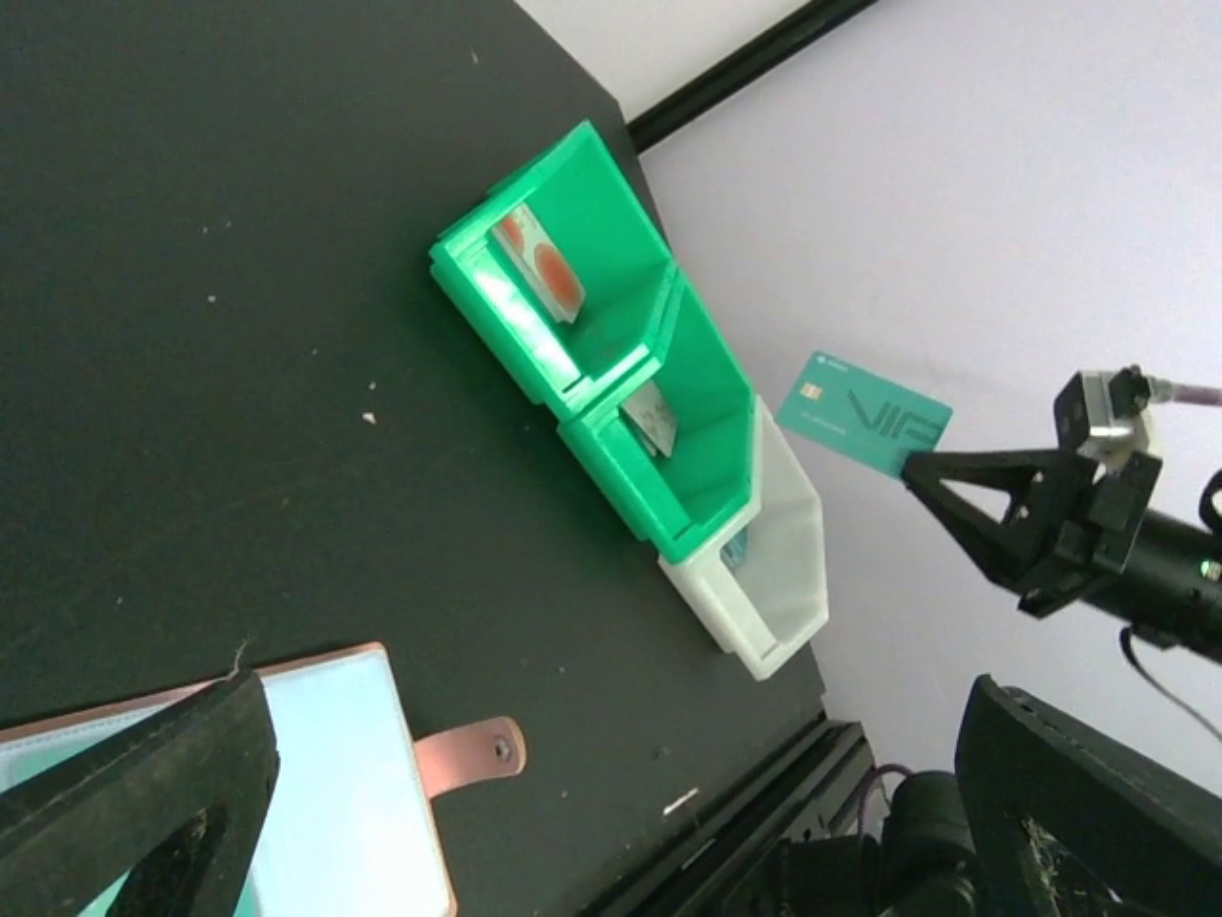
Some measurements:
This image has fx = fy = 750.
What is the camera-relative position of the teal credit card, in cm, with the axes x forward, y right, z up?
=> (42.1, 14.1, 2.8)
